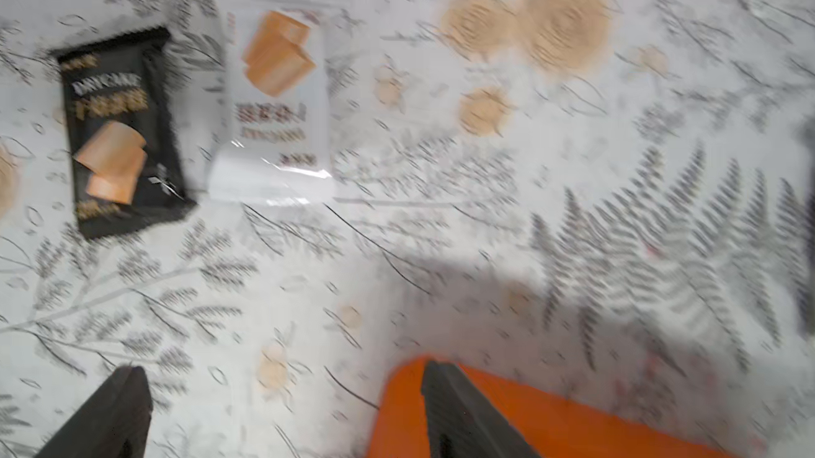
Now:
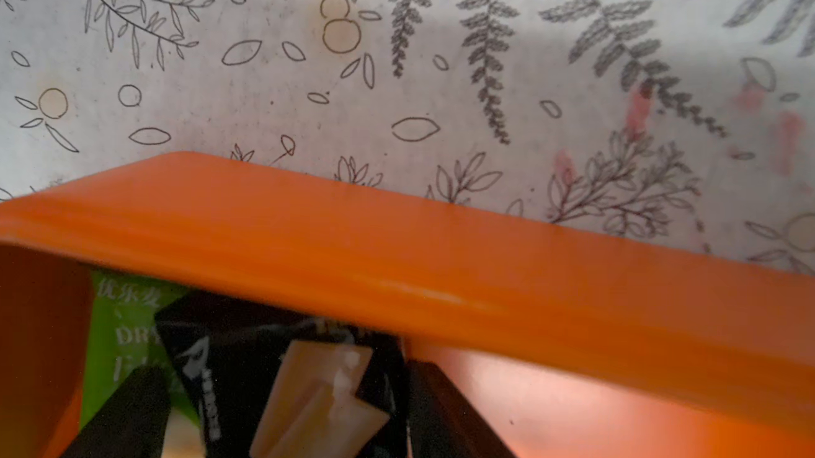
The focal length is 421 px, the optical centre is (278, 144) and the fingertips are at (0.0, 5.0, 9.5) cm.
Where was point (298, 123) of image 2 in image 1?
[492, 347]
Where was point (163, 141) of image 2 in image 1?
[413, 347]
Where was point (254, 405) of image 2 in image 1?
out of view
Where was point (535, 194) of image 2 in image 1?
[606, 398]
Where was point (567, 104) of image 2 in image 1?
[622, 354]
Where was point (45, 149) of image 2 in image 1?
[338, 343]
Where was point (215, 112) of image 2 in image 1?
[447, 335]
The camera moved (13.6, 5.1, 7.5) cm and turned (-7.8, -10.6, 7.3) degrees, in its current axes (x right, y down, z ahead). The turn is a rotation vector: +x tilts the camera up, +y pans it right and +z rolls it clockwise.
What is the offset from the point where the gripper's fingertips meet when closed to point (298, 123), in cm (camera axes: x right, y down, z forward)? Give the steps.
Match in image 1: (492, 347)
Lens distortion: small
Without the rotation = (492, 347) rotated by (7.8, 10.6, -7.3) degrees = (609, 265)
Shift in x = 609 - 298 = 311 px
Pixels from centre = 609 - 278 = 331 px
Depth = (focal length * move right - pixels from centre * move ahead) / shift = (421 * 13.6 - 331 * 7.5) / 311 = (5725.6 - 2482.5) / 311 = 3243.1 / 311 = 10.4 cm
Right of the camera = (x - centre x) * depth / focal length = (298 - 278) * 10.4 / 421 = 0.5 cm
Down from the camera = (y - centre y) * depth / focal length = (123 - 144) * 10.4 / 421 = -0.5 cm
Offset = (right, down, depth) - fingertips = (0.5, -0.5, 10.4) - (0.0, 5.0, 9.5) = (0.5, -5.5, 0.9) cm
Is that point where the fingertips would close? no
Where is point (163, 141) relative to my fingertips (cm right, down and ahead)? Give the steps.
Match in image 1: (413, 347)
Lens distortion: small
Without the rotation = (413, 347) rotated by (7.8, 10.6, -7.3) degrees = (518, 270)
Shift in x = 518 - 163 = 355 px
Pixels from centre = 518 - 278 = 240 px
Depth = (focal length * move right - pixels from centre * move ahead) / shift = (421 * 13.6 - 240 * 7.5) / 355 = (5725.6 - 1800) / 355 = 3925.6 / 355 = 11.1 cm
Right of the camera = (x - centre x) * depth / focal length = (163 - 278) * 11.1 / 421 = -3.0 cm
Down from the camera = (y - centre y) * depth / focal length = (141 - 144) * 11.1 / 421 = -0.1 cm
Offset = (right, down, depth) - fingertips = (-3.0, -0.1, 11.1) - (0.0, 5.0, 9.5) = (-3.0, -5.1, 1.6) cm
Is that point where the fingertips would close? no
